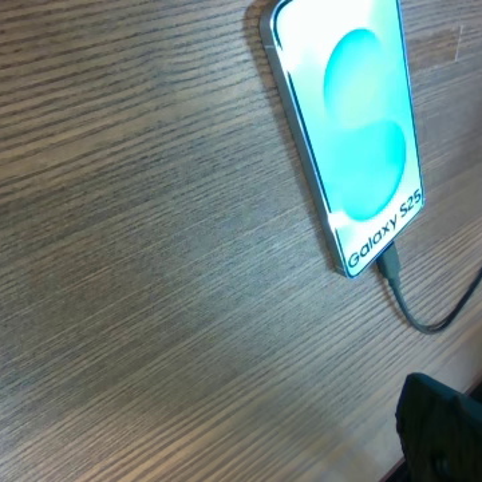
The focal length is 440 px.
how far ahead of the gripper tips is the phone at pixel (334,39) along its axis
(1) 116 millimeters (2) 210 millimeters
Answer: 1
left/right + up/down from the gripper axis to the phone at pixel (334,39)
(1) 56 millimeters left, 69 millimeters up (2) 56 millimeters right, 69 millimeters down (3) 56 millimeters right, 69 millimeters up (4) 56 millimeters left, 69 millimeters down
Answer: 3
